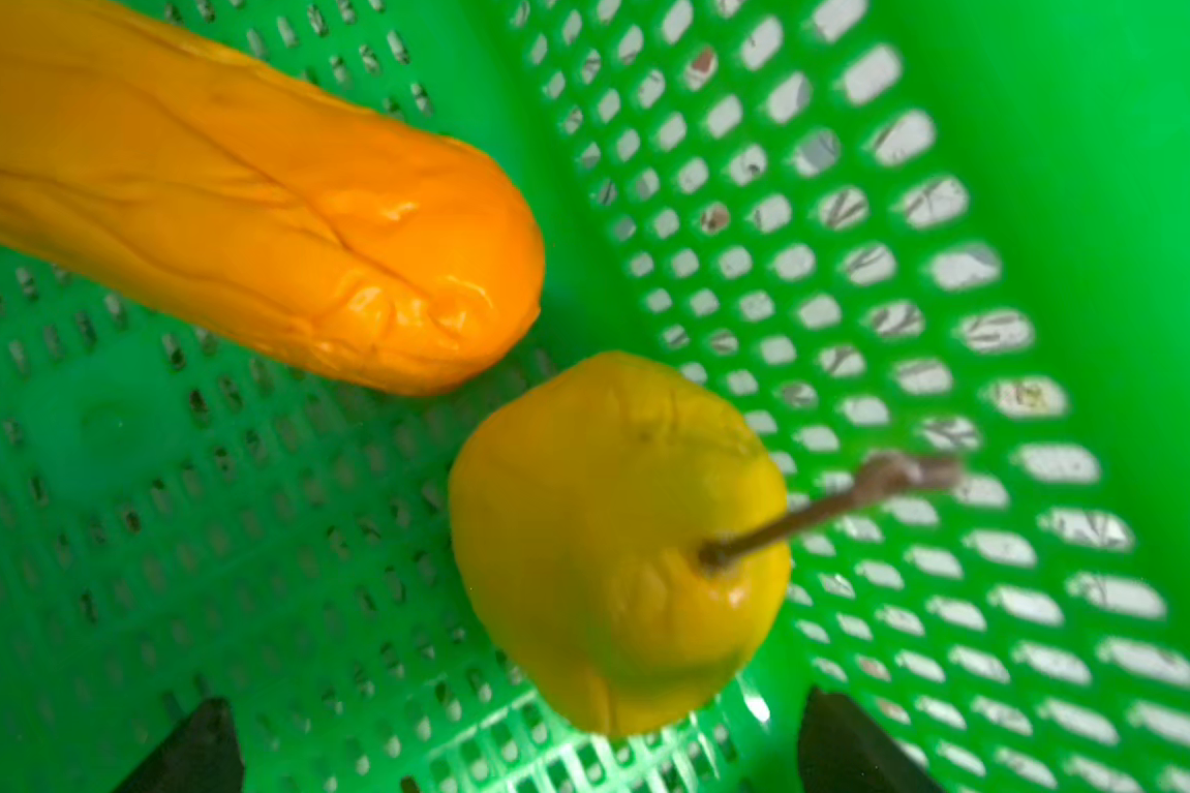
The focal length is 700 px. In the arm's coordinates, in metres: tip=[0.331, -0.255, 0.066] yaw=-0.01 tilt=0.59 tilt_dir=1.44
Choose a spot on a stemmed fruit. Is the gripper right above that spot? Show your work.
Stemmed fruit: at (611, 546)
Where the gripper would land: (495, 639)
Gap right in the picture ≈ 0.013 m
Gap up in the picture ≈ 0.025 m
Picture right, in the arm's axes = (cos(yaw), sin(yaw)) = (cos(-0.01), sin(-0.01)) = (1.000, -0.010)
Picture up, in the arm's axes = (-sin(yaw), cos(yaw)) = (0.010, 1.000)
Move = gap right × picture right + gap up × picture up = 0.013 × (1.000, -0.010) + 0.025 × (0.010, 1.000) = (0.013, 0.025) m
Target = tip + move = (0.331, -0.255) + (0.013, 0.025) = (0.344, -0.230) m
Distance to move = √(0.013² + 0.025²) = 0.028 m
Lined up (within 0.02 m)? 0.028 ≥ 0.02, so no
